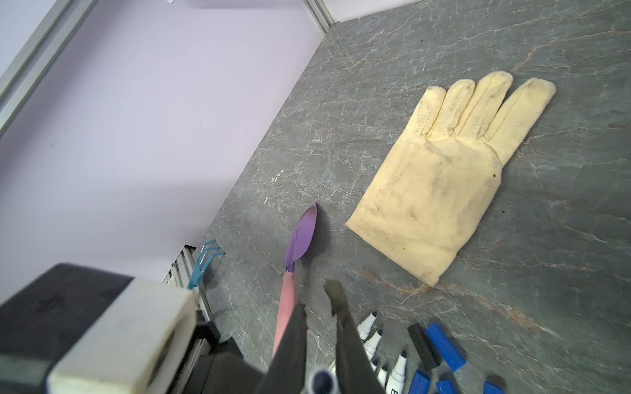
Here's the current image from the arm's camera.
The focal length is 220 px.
Which would a lidar pulse from the camera bounce back from sooner: the black plastic cap at (430, 361) or the pink handle? the black plastic cap
From the camera's view, to catch the cream work glove before it topples sideways into the pink handle, put the support on its left or right side? left
If a push sent the cream work glove sliding toward the pink handle, which direction would it head from the camera's viewpoint, left or right? left
Assuming they are the same real size, which would fill more of this camera's frame, the pink handle or the black plastic cap at (430, 361)? the black plastic cap
